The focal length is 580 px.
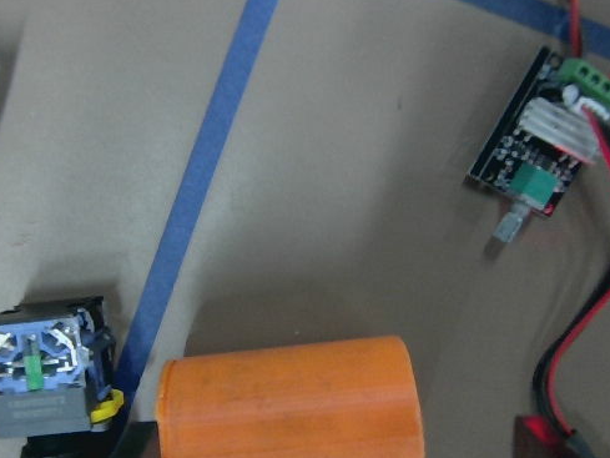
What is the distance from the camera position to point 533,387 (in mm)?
220

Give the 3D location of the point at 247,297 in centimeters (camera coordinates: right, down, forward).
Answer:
(-2.1, 2.5, 21.2)

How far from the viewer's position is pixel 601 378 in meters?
0.221

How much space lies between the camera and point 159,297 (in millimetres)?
211

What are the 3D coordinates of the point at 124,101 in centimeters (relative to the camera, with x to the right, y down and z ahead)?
(-6.4, -4.5, 20.1)

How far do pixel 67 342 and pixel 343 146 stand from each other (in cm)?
11.4

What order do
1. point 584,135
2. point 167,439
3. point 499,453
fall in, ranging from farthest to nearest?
point 499,453, point 584,135, point 167,439

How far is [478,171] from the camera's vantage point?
8.05 inches

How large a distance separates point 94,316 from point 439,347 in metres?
0.125

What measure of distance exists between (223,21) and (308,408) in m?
0.132

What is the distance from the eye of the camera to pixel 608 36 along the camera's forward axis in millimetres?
204

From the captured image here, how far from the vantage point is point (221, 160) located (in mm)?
205

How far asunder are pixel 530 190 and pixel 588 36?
5.9 centimetres

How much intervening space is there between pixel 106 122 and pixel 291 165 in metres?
0.067

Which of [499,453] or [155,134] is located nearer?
[155,134]

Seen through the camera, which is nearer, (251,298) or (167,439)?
(167,439)

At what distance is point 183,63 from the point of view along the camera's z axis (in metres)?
0.200

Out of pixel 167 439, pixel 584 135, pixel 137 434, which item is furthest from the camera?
pixel 584 135

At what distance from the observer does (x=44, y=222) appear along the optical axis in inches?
8.11

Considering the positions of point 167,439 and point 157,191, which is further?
point 157,191

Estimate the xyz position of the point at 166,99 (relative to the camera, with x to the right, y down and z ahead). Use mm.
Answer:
(-49, -46, 202)

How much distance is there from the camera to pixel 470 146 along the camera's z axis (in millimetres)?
208

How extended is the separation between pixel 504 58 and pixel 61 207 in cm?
16.6
